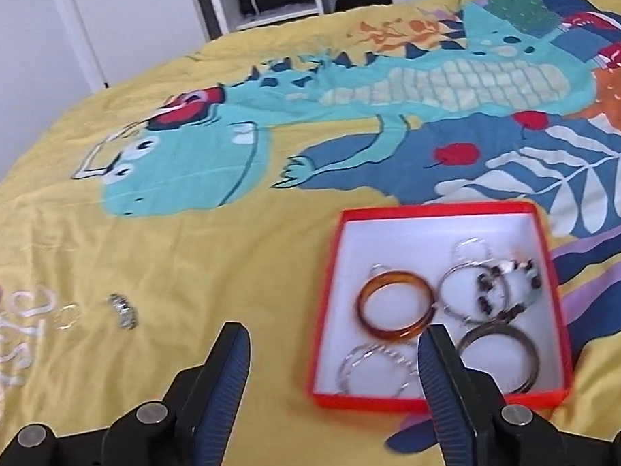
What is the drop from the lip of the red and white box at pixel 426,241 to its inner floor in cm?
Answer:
2.7cm
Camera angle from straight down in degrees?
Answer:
48 deg
